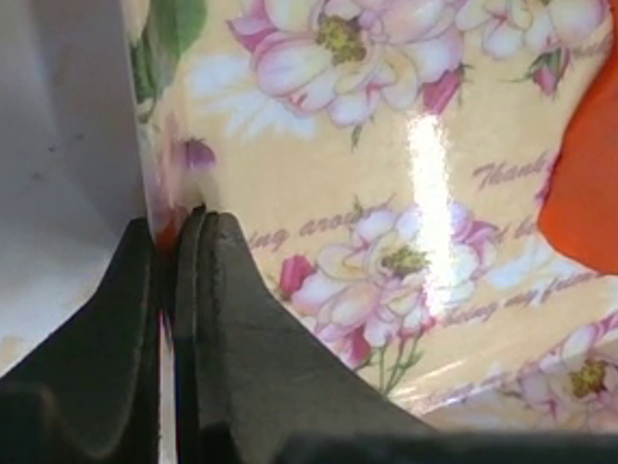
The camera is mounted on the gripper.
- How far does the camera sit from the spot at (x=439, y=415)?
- 210mm.
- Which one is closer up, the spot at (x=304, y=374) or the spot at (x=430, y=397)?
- The spot at (x=304, y=374).
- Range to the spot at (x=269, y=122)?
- 145mm.
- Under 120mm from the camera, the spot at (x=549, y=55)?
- No.
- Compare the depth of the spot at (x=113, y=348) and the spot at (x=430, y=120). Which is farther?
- The spot at (x=430, y=120).
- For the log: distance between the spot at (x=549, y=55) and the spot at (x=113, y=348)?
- 100mm.
